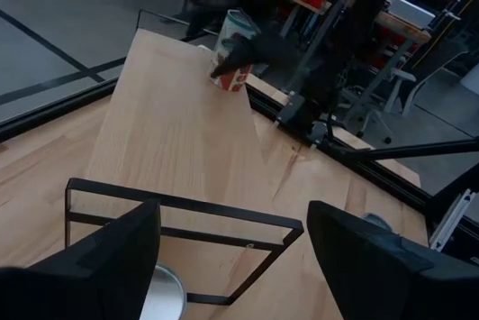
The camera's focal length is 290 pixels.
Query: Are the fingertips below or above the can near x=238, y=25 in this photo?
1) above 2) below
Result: 2)
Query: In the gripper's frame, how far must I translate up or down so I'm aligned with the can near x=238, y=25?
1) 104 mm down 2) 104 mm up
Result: 2)
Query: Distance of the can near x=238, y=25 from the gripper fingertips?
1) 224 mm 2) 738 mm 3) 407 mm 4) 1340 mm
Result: 3)
